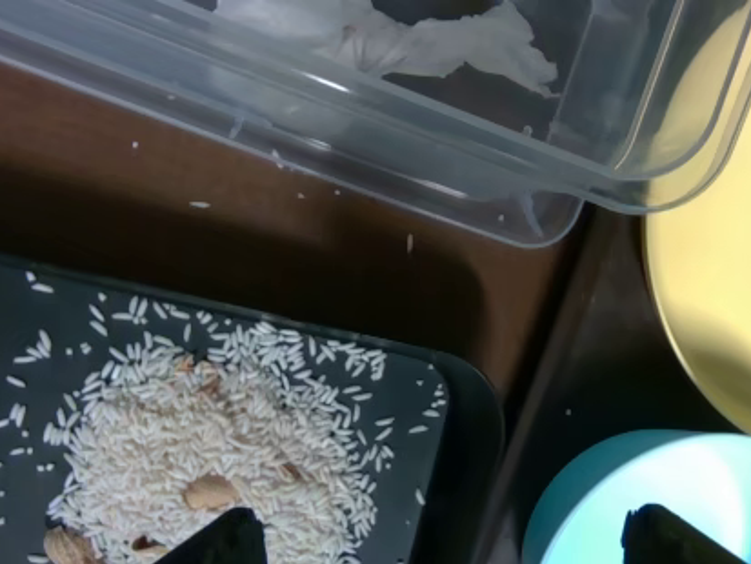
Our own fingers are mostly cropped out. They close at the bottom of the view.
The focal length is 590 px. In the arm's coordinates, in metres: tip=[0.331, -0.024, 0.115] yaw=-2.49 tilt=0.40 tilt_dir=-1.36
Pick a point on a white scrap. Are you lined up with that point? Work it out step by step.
White scrap: pixel (437, 35)
Going straight down, the gripper lands at: (379, 391)
Gap right in the picture ≈ 0.017 m
Gap up in the picture ≈ 0.116 m
Picture right, in the arm's axes = (cos(yaw), sin(yaw)) = (cos(-2.49), sin(-2.49)) = (-0.795, -0.606)
Picture up, in the arm's axes = (-sin(yaw), cos(yaw)) = (0.606, -0.795)
Move = gap right × picture right + gap up × picture up = 0.017 × (-0.795, -0.606) + 0.116 × (0.606, -0.795) = (0.057, -0.103) m
Target = tip + move = (0.331, -0.024) + (0.057, -0.103) = (0.388, -0.127) m
Length of the move = √(0.057² + (-0.103)²) = 0.118 m
Lined up (within 0.02 m)? 0.118 ≥ 0.02, so no
